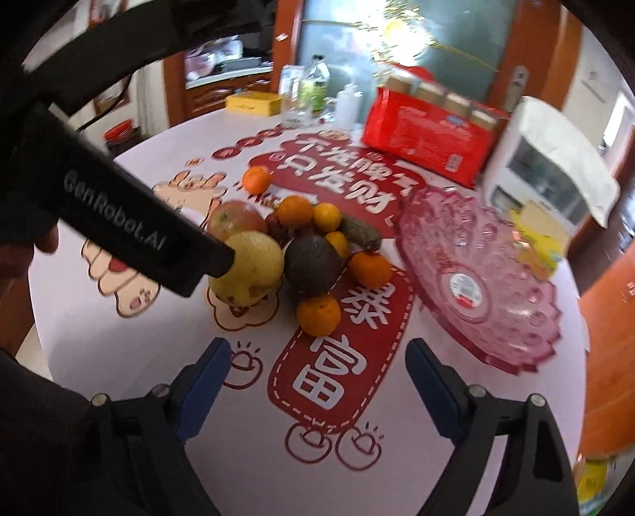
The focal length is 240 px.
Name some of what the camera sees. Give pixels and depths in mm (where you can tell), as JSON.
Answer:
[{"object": "pink glass bowl", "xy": [512, 330]}, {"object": "small orange tangerine", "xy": [318, 314], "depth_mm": 208}]

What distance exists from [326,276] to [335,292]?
6.0 centimetres

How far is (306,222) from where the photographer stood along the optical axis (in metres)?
0.260

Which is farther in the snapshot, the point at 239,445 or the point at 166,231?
the point at 239,445

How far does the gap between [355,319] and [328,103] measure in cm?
60.5

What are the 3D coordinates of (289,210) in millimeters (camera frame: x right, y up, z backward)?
(-31, 68, -254)

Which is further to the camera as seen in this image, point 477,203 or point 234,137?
point 234,137

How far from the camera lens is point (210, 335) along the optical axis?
212mm

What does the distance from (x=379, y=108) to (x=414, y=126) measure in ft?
0.279

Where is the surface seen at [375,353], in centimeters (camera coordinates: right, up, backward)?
(5.6, -7.8, -22.5)

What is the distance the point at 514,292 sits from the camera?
267mm

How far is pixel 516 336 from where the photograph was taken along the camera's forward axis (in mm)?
214

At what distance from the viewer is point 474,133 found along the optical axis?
1.230ft

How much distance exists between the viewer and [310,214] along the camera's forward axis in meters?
0.259

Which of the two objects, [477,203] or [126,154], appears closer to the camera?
[477,203]

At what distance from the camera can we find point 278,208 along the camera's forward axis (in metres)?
0.262

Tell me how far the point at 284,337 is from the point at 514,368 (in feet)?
0.726

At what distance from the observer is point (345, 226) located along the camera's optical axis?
27.5cm
